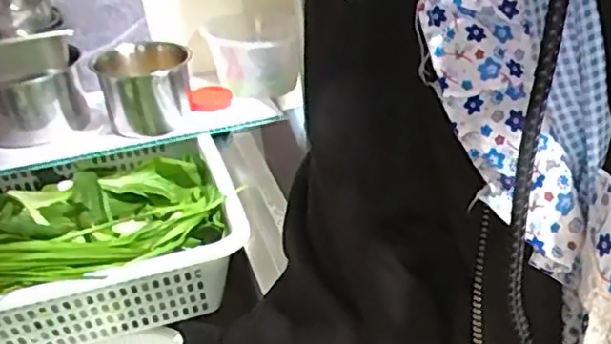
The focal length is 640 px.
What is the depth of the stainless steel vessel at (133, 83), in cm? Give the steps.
Edge pixels: (88, 67), (188, 67)
True size ~ 14.7 cm
Apparent size = 188 - 88 = 100 px
Distance = focal length * true size / apparent size = 640 * 14.7 / 100 = 94.1 cm
